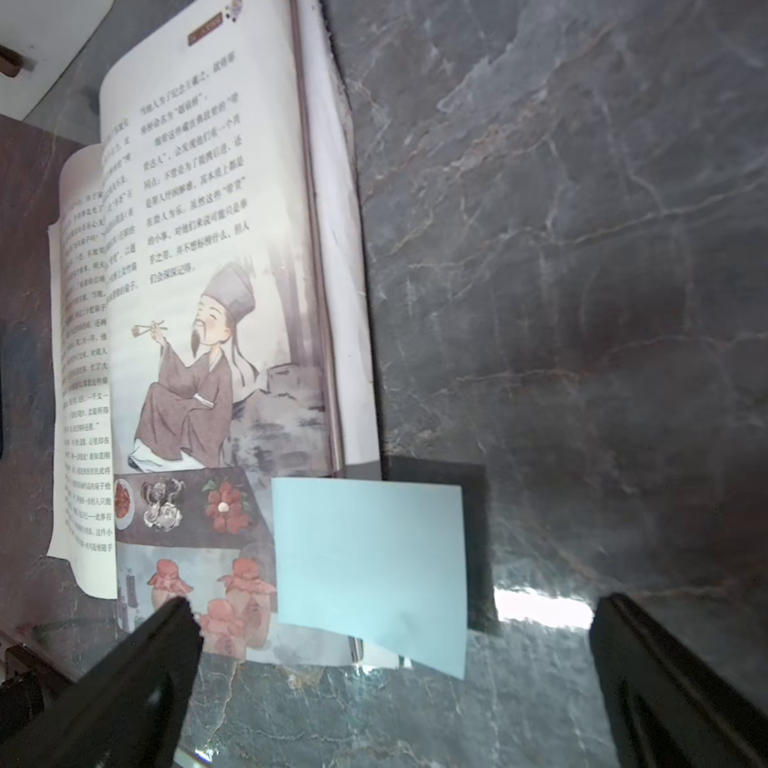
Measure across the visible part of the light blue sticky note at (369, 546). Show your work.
True span ≈ 5.4 cm
Opposite edges: (365, 641), (372, 481)
Span in pixels = √((372 - 365)² + (641 - 481)²) = 160 px
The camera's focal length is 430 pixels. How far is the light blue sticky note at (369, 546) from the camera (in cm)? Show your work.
Depth = focal length · true span / span in pixels = 430 · 5.4 / 160 = 14.5 cm
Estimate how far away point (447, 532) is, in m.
0.142
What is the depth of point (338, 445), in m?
0.165
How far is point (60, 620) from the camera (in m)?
0.369
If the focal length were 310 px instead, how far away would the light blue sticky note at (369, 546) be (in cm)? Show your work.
Depth = focal length · true span / span in pixels = 310 · 5.4 / 160 = 10.5 cm
